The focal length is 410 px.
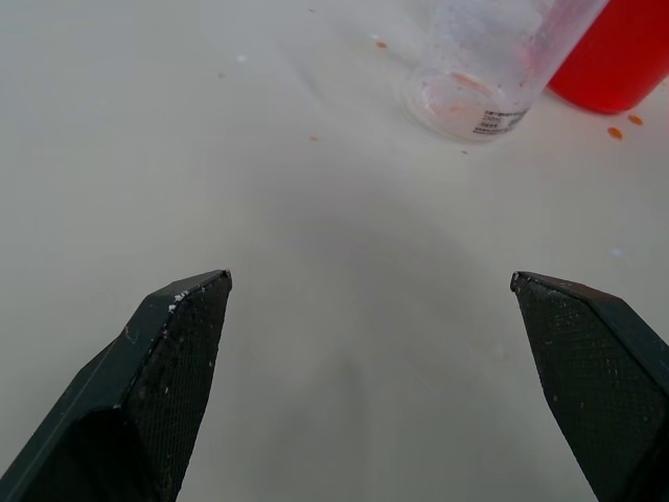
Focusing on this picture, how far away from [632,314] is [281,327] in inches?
3.58

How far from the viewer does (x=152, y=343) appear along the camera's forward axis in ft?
0.21

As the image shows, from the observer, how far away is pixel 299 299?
0.451 ft

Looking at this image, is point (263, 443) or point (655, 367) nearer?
point (655, 367)

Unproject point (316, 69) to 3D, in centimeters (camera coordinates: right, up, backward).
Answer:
(-1.0, 9.9, -21.9)

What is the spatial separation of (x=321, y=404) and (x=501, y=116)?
0.558 ft

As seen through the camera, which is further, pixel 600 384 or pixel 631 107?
pixel 631 107

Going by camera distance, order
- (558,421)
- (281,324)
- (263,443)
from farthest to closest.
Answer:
(281,324)
(263,443)
(558,421)

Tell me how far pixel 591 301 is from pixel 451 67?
0.18m

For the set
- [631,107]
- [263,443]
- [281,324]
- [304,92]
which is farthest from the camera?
[631,107]

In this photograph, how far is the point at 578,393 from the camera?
2.98 inches

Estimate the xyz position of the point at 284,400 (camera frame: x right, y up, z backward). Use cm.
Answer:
(-1.4, -4.1, -11.6)

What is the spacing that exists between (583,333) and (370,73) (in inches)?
7.71

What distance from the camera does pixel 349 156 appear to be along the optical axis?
0.19 meters

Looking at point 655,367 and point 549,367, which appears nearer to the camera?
point 655,367

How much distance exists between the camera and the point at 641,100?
271 millimetres

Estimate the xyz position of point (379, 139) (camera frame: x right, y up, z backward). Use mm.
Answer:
(22, 56, -200)

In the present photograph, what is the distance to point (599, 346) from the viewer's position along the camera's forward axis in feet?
0.23

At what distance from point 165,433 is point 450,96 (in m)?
0.20

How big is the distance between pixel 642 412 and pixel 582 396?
14 mm

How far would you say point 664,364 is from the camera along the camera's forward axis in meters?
0.06

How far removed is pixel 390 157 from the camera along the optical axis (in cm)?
19.4

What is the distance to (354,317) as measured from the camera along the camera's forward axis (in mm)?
140
